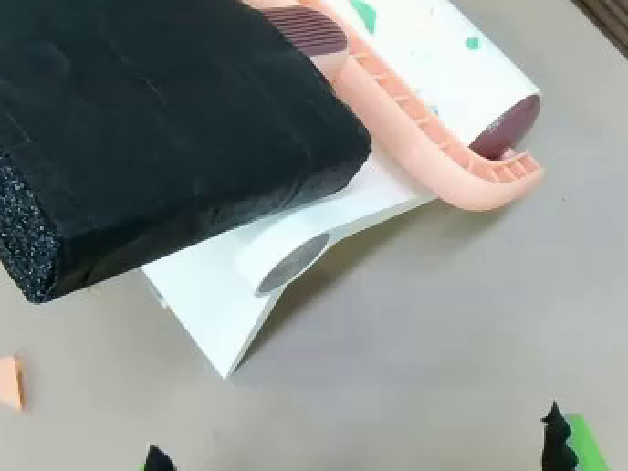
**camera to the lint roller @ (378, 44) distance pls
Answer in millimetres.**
~191 millimetres

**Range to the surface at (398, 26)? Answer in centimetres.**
~19.3 centimetres

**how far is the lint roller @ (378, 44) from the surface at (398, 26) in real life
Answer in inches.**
~0.4 inches

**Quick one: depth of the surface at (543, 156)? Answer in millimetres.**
~238 millimetres

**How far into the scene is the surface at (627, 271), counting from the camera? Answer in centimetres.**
~22.5 centimetres

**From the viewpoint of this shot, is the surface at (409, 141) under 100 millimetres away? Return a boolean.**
false

